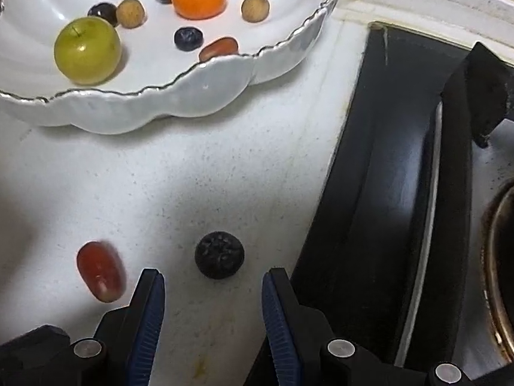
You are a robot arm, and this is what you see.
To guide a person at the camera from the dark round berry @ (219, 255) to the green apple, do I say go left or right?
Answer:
left
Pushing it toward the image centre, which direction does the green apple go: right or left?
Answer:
right
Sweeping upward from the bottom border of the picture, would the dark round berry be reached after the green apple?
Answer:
no
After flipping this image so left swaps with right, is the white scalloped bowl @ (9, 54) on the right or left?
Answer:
right
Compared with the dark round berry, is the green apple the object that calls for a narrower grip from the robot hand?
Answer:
no
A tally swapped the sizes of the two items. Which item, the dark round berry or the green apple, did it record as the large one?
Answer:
the dark round berry
